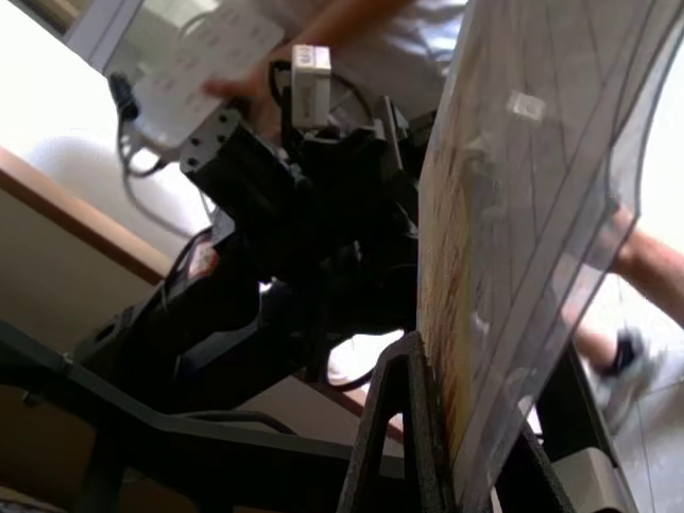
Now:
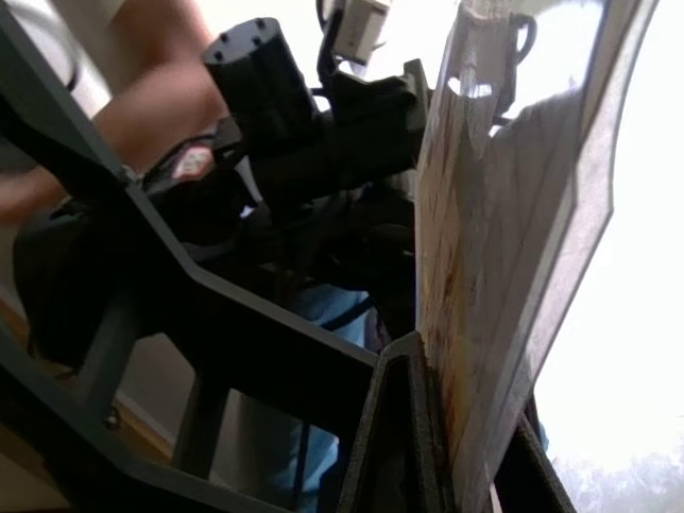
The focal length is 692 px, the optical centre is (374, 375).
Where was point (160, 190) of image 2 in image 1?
[180, 292]
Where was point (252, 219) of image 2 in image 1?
[272, 292]
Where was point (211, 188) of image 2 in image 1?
[225, 276]
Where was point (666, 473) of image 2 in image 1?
out of view
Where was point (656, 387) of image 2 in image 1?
out of view
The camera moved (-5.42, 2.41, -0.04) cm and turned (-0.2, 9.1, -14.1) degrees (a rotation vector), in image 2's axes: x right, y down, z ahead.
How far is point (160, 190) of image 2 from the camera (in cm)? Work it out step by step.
Same point in image 1: (180, 292)
Lens distortion: small
With the camera's turn undone = (180, 292) rotated by (0.2, -9.1, 14.1) degrees = (85, 223)
Parallax in x = 85 - 160 = -75 px
Pixels from centre = 85 - 374 = -289 px
Depth = (focal length * move right - pixels from centre * move ahead) / parallax = (692 * (-5.42) - (-289) * (-0.04)) / (-75) = (-3750.64 - 11.56) / (-75) = -3762.2 / (-75) = 50.2 cm
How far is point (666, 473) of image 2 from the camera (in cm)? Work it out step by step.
Same point in image 1: out of view, so can't triangulate
Estimated depth ≈ 138.0 cm
